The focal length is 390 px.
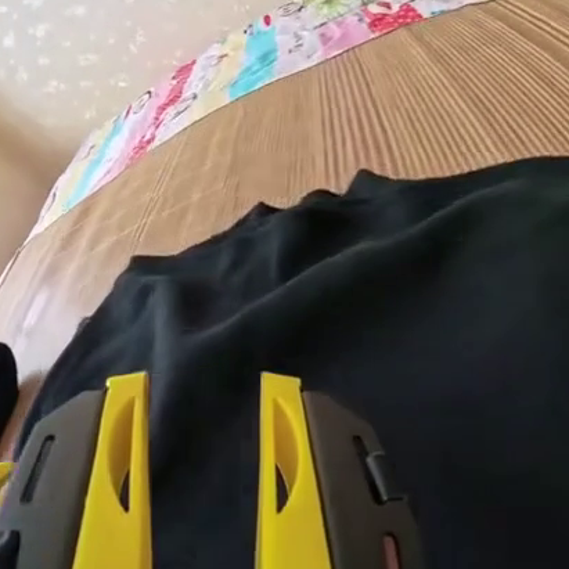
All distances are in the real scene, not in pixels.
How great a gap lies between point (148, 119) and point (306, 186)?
3.576 ft

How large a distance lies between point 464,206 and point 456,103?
0.254 metres

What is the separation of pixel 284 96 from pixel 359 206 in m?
0.493

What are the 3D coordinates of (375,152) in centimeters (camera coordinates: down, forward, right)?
(-16.8, 49.3, 11.8)

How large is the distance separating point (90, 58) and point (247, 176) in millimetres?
1571

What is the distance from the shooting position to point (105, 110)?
1.806 meters

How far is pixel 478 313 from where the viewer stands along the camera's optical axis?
0.845 ft

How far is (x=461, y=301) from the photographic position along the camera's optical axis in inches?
10.64

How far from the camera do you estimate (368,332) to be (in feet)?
0.936

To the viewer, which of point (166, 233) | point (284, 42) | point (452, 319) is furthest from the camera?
point (284, 42)

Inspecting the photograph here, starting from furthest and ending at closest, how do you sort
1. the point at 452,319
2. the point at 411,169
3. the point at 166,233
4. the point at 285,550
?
the point at 166,233, the point at 411,169, the point at 452,319, the point at 285,550

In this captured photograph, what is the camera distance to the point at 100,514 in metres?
0.060

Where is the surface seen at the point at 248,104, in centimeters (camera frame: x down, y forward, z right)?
(-40.6, 84.8, -6.4)

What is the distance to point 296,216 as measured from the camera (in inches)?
16.62

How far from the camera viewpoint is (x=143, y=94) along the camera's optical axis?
5.578 ft

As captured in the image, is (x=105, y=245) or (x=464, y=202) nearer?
(x=464, y=202)

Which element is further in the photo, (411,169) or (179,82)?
(179,82)

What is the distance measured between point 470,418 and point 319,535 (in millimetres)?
186

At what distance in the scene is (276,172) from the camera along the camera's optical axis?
58.4 cm

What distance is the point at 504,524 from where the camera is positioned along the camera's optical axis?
0.554 feet

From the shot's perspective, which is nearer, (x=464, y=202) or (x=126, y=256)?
(x=464, y=202)

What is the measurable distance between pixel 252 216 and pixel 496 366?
0.340 m

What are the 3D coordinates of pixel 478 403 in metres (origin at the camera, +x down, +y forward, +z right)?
(0.065, 0.219, 0.121)
